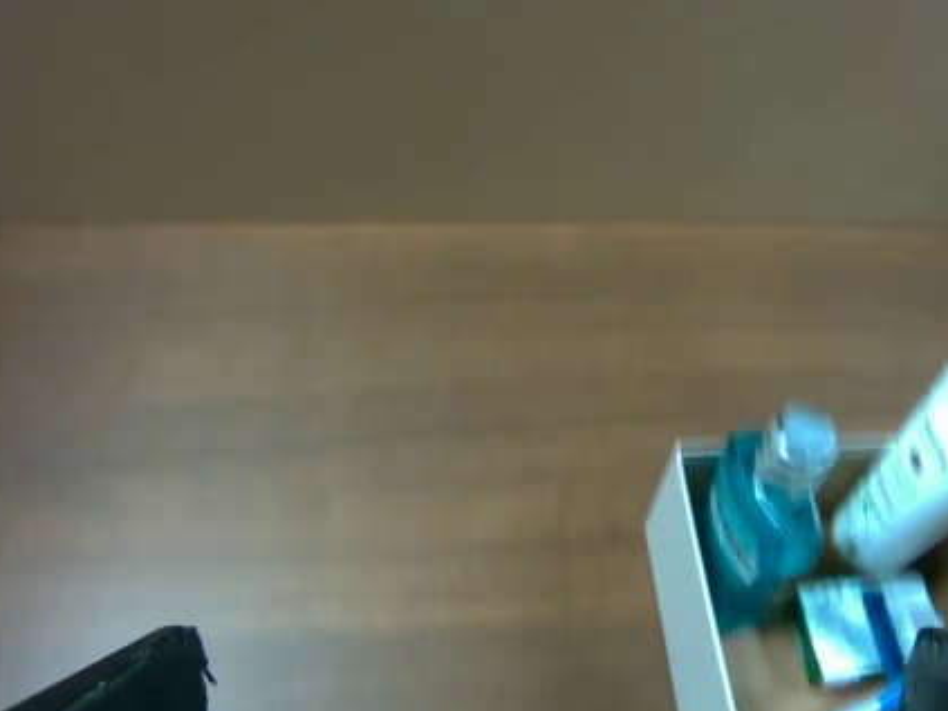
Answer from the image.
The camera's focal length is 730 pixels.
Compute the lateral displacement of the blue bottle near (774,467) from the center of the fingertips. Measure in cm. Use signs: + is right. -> 10.2
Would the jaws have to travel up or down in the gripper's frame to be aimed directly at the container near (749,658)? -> down
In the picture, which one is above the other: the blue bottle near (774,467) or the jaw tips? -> The blue bottle near (774,467)
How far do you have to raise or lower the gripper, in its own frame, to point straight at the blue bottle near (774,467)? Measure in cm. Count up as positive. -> -10.7
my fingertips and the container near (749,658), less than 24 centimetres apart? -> No
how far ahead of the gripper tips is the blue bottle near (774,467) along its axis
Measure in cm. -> 22.8
